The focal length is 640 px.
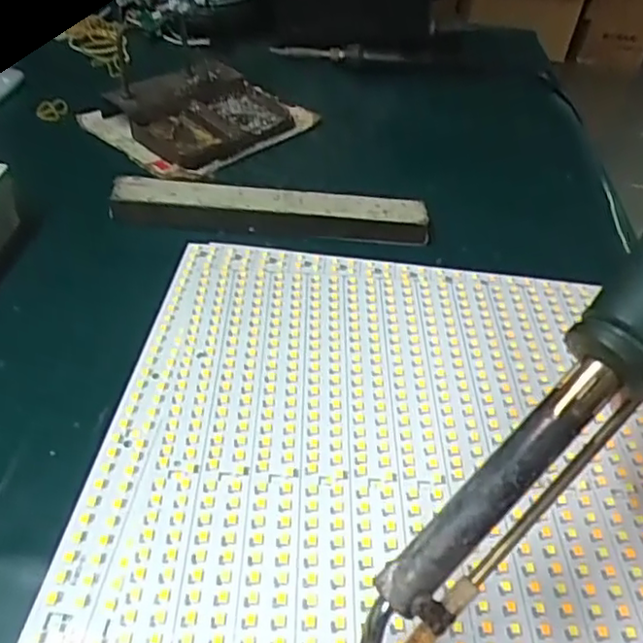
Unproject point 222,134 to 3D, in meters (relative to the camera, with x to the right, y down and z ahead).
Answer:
(-0.073, -0.138, 0.471)

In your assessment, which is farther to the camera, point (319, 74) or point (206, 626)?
point (319, 74)

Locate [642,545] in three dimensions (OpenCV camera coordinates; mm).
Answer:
(111, 78, 221)

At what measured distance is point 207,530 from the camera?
8.46 inches

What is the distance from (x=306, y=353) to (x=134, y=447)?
3.24 inches

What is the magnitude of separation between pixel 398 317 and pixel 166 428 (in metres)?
0.119

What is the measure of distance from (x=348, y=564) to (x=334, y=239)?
0.239 meters

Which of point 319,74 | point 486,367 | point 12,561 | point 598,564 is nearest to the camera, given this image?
point 598,564

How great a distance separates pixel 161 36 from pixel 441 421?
50.6 cm

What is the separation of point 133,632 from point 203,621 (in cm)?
2.0

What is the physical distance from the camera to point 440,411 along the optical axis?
0.261 m

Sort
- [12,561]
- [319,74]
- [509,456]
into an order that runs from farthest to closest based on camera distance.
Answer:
[319,74] > [12,561] > [509,456]

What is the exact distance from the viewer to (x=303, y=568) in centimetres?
20.7

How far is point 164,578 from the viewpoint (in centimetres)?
20.2

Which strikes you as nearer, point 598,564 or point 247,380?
point 598,564

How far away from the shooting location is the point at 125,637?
7.41 inches

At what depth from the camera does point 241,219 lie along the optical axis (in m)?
0.402

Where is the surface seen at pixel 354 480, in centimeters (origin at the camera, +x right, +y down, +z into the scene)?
(1.2, 5.8, 23.3)

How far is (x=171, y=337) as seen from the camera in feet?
0.928

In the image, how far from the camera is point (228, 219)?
0.402m

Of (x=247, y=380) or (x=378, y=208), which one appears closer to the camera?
(x=247, y=380)

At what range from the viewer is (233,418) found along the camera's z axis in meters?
0.251

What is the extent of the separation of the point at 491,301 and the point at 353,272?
0.230ft
